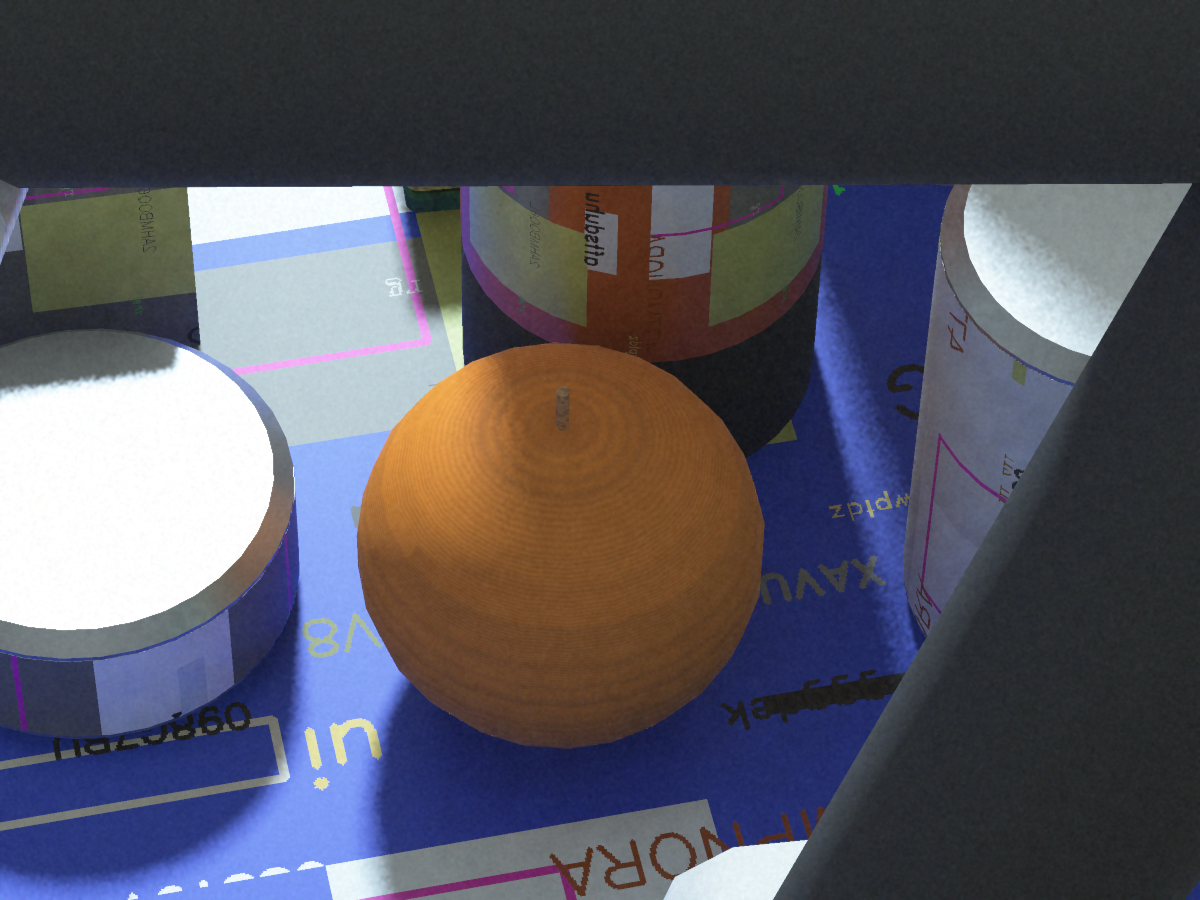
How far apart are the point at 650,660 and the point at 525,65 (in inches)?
12.60

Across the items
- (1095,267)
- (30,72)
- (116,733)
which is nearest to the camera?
(30,72)

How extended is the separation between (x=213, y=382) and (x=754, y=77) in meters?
0.399

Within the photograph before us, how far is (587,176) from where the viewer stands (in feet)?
1.763

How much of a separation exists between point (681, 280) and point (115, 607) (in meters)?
0.130

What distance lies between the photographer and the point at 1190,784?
53.8cm

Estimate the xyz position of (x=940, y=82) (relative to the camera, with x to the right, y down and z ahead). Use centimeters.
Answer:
(3.8, -4.1, 48.3)

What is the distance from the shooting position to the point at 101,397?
0.883m

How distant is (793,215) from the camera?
870mm

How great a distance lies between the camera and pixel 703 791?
0.866 metres

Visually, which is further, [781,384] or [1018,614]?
[781,384]

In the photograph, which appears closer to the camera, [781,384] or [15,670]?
[15,670]

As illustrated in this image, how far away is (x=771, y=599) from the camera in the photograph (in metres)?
0.897

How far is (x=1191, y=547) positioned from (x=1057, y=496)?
0.078ft

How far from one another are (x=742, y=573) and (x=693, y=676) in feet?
0.073

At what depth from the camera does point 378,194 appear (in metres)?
0.967

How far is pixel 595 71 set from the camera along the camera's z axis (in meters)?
0.515

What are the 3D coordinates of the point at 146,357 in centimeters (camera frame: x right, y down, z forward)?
(-9.3, -1.9, 89.0)

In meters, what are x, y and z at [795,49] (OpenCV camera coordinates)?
(0.022, -0.046, 0.493)

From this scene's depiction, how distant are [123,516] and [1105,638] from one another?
1.231 ft

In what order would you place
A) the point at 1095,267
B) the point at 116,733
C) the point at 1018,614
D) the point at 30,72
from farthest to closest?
1. the point at 116,733
2. the point at 1095,267
3. the point at 30,72
4. the point at 1018,614

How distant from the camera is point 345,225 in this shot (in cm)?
96.1
